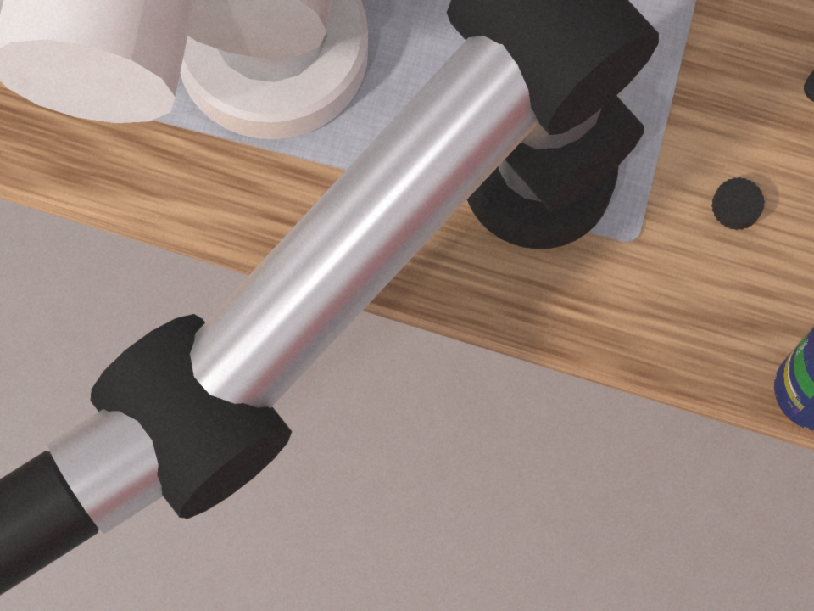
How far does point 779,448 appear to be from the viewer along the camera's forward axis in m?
1.85

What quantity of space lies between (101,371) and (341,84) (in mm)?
887

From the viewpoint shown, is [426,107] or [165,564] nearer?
[426,107]

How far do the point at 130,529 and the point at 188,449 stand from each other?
1.00 m

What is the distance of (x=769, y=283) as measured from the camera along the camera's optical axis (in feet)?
3.47

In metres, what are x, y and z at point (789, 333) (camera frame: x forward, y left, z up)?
(1.048, -0.240, -0.017)

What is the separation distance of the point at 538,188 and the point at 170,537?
0.96 m

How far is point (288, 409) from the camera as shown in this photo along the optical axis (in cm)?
185.1

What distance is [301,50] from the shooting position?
3.167ft

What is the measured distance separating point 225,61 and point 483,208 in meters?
0.19

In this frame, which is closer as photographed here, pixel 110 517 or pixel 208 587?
pixel 110 517

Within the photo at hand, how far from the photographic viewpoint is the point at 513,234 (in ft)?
3.41

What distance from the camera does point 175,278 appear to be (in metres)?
1.89

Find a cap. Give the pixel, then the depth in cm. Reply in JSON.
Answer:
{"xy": [738, 204], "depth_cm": 106.1}

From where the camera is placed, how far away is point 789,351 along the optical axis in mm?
1044

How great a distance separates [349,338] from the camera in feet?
6.16

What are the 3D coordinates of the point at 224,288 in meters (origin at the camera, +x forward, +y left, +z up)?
(1.891, 0.207, 0.019)

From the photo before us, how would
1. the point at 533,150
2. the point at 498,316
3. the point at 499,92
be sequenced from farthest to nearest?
the point at 498,316
the point at 533,150
the point at 499,92
